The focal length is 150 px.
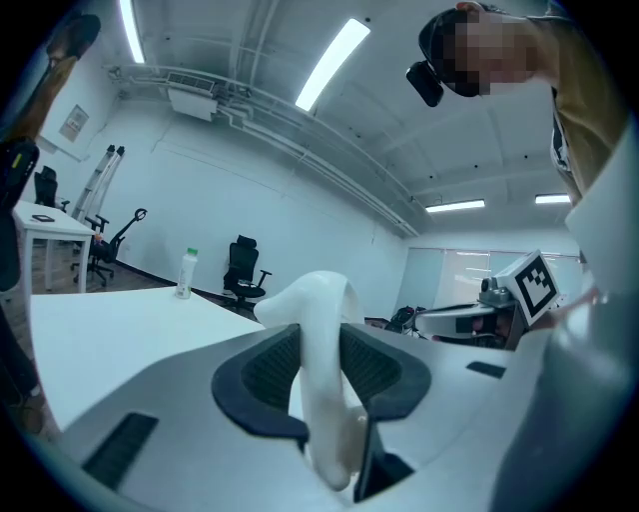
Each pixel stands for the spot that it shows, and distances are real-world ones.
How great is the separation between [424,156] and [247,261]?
406.0 cm

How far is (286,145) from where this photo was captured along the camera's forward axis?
7.178 feet

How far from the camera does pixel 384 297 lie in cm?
420.5

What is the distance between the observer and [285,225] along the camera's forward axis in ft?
8.92

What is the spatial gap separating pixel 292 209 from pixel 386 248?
2.90m

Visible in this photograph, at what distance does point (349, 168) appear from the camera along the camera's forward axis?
10.444 feet

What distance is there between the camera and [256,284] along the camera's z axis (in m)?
2.53

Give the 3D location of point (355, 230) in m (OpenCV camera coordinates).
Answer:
(0.894, -0.558, 3.521)

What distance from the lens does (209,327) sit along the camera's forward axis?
0.38 meters

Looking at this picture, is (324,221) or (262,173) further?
(324,221)

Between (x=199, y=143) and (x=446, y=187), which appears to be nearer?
(x=199, y=143)

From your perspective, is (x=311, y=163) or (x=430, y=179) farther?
(x=430, y=179)

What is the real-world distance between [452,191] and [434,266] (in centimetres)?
202.8

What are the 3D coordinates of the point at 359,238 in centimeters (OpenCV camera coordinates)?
(101.1, -37.4, 359.7)

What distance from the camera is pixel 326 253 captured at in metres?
3.18

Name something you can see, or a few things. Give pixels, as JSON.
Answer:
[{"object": "soap dish", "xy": [318, 301]}]

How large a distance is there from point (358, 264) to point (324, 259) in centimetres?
98.0

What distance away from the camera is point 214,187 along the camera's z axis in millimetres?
2089
